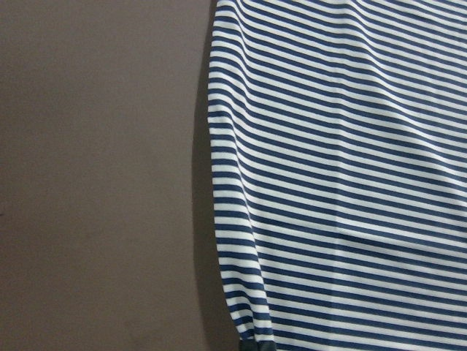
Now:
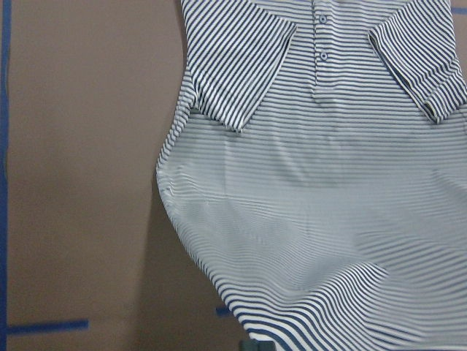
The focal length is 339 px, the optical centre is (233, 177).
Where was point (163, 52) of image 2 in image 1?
out of view
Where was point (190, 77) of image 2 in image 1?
out of view
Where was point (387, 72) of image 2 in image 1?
out of view
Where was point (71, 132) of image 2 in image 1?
out of view
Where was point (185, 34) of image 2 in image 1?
out of view
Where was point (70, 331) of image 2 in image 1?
out of view
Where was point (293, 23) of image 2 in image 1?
out of view
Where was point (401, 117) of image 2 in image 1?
out of view
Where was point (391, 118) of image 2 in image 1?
out of view
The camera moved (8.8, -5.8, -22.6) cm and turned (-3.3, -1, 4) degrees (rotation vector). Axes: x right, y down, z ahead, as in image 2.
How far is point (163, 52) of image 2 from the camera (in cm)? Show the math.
Same point in image 1: out of view, so can't triangulate
Depth ~ 43.1 cm
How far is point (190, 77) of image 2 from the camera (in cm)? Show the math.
Same point in image 1: out of view, so can't triangulate
Depth ~ 42.6 cm
